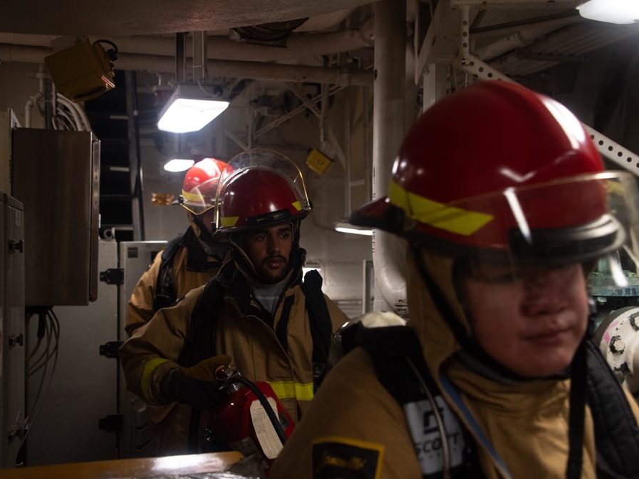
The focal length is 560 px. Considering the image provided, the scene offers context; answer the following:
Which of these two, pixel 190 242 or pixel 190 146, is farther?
pixel 190 146

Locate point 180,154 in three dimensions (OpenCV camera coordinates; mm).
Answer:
(-1636, -1003, 6597)

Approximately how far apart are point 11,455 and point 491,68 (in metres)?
2.69

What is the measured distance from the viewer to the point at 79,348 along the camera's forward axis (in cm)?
459

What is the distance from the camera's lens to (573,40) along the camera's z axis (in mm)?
3992

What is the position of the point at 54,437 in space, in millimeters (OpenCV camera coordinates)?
(-2112, 1580, 4482)

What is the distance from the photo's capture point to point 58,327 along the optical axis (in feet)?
11.6

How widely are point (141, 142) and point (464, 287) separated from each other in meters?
8.63

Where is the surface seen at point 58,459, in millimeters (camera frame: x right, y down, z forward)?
(-2083, 1762, 4494)

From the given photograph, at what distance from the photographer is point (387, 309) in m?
3.68

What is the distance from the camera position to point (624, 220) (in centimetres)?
102

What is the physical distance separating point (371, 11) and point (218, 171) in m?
1.94

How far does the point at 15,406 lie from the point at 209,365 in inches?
36.7

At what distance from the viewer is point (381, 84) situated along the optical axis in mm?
3606

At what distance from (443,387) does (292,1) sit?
1.46 metres

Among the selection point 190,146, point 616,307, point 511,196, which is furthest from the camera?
point 190,146

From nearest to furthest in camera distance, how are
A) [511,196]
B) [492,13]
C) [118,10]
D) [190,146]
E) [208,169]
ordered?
[511,196] < [118,10] < [492,13] < [208,169] < [190,146]

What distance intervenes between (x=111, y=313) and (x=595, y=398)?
424 centimetres

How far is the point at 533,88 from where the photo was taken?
5.25 meters

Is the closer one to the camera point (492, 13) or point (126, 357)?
point (126, 357)

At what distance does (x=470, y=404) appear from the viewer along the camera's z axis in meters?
1.07

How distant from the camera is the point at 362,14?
16.8 feet

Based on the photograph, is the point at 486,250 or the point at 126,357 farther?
the point at 126,357
